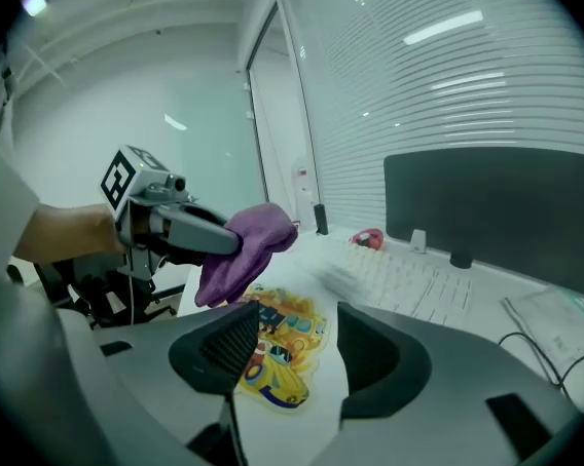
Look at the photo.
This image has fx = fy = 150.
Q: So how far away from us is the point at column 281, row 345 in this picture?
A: 19.1 cm
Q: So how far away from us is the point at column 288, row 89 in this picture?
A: 140.2 cm
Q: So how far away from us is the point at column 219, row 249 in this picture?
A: 15.3 cm
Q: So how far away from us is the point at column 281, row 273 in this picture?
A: 37.9 cm
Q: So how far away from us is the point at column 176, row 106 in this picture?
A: 102.7 cm
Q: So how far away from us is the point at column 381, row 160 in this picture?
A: 41.7 cm
